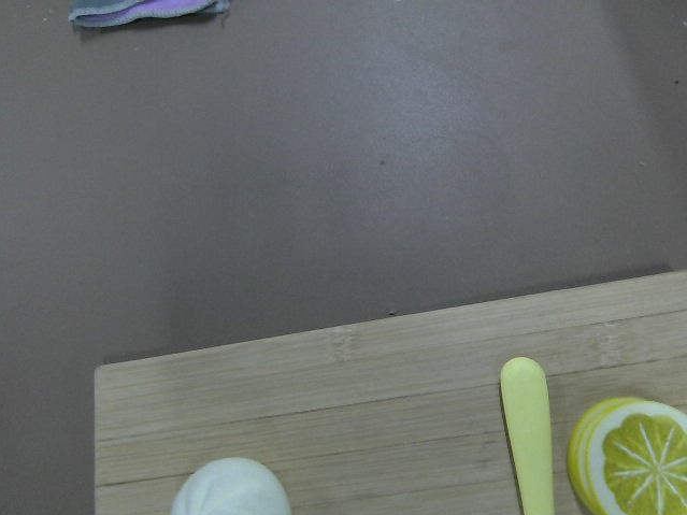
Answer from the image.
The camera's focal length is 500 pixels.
Prompt: Compute the depth of the spot at <106, 368> in camera coordinates. A rough figure will do.
Response: 11 in

Prompt: Which lies at the greater depth: the spot at <19, 77> or the spot at <175, 476>?
Response: the spot at <19, 77>

Prompt: What distance is the spot at <268, 186> from the camera at? A rough figure will do.
Response: 13 in

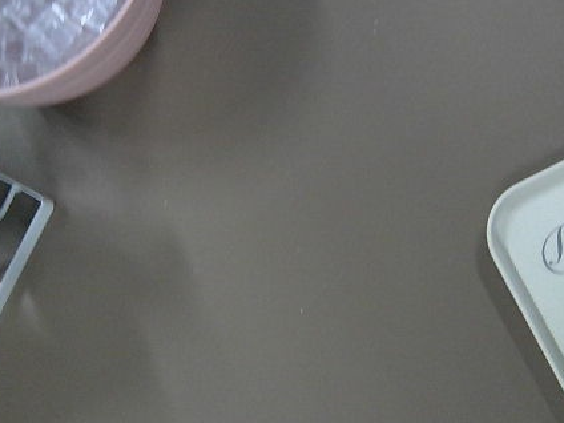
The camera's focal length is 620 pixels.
Prompt: Compute the depth of the spot at <206, 160> in camera coordinates. A rough figure will do.
Response: 17 in

Prompt: What distance is the spot at <97, 366> from the camera at? A rough figure will do.
Response: 17 in

